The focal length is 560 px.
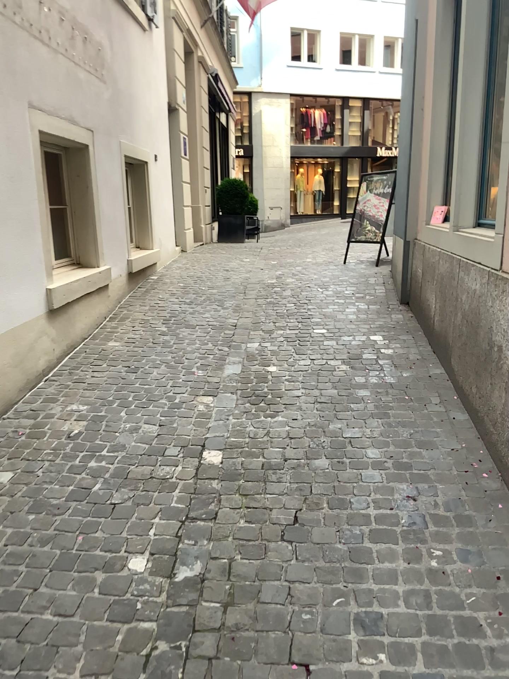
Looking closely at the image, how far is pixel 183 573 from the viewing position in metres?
2.07

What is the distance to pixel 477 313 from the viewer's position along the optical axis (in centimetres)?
291

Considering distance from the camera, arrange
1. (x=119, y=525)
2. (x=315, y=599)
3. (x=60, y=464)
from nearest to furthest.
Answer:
(x=315, y=599), (x=119, y=525), (x=60, y=464)

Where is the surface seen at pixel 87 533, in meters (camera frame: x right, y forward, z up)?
(-0.67, 2.28, -0.81)

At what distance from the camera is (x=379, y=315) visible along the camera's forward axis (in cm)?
496

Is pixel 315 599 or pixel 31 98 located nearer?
pixel 315 599

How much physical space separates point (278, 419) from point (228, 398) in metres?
0.43

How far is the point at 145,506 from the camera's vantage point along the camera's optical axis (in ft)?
8.07

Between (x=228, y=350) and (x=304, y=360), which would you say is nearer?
(x=304, y=360)

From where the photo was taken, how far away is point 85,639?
1.80 meters

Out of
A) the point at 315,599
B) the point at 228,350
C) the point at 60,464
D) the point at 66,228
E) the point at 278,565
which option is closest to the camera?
the point at 315,599

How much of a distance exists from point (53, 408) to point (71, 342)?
1.00m

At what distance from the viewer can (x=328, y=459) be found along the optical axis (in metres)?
2.76

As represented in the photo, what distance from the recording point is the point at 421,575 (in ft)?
6.53

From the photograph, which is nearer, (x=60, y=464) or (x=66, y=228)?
(x=60, y=464)

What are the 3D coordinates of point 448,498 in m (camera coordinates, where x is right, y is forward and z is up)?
(0.82, 2.38, -0.70)

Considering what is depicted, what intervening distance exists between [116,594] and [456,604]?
45.4 inches

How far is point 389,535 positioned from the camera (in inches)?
86.7

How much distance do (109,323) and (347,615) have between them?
3600mm

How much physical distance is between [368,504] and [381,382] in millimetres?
1307

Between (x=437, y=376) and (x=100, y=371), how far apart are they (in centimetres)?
225

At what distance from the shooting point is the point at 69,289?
425 cm

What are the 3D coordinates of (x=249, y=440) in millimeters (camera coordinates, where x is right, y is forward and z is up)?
(-22, 2982, -572)
